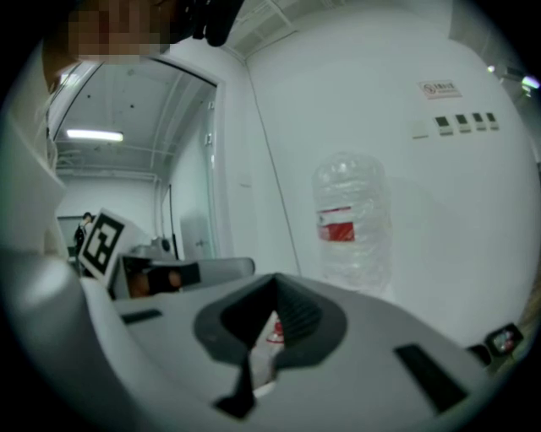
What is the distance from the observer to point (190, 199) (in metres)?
1.71

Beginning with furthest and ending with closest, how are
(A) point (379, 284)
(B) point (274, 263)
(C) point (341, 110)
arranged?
(B) point (274, 263), (C) point (341, 110), (A) point (379, 284)

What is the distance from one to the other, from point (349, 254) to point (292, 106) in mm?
855

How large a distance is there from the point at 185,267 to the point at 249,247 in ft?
2.30

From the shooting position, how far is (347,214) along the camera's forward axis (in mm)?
315

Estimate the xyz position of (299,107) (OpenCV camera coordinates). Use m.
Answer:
(0.164, -0.630, 0.621)

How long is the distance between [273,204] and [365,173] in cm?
52.8

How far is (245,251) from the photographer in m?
0.74

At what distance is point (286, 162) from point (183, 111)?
2.56 metres

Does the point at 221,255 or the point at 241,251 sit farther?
the point at 241,251

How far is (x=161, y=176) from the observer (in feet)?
9.77

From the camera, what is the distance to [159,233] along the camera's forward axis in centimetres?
280.7

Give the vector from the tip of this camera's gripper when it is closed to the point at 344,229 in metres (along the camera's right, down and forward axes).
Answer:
(0.207, -0.009, 0.215)

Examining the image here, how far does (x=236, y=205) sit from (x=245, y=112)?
2.676 feet

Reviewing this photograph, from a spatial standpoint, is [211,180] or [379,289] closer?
[379,289]

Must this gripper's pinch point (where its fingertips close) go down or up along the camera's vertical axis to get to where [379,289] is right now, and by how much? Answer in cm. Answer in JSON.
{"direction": "down", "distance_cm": 17.9}

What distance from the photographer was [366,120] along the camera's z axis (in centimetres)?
42.6

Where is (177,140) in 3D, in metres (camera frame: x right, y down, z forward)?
(-2.207, -1.707, 2.338)

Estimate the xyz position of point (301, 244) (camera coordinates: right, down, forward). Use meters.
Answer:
(0.154, 0.165, 0.649)

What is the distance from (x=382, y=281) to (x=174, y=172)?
357.6 cm

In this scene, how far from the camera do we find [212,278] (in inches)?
4.01

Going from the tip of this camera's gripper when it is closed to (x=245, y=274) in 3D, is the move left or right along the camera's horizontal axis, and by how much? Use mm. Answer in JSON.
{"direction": "left", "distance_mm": 20}

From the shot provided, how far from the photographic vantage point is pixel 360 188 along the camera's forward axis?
29.2 centimetres

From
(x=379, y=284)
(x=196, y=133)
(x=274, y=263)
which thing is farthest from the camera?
(x=196, y=133)

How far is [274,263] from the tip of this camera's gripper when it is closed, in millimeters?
700

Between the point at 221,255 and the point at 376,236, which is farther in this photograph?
the point at 221,255

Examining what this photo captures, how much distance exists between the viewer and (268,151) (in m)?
0.77
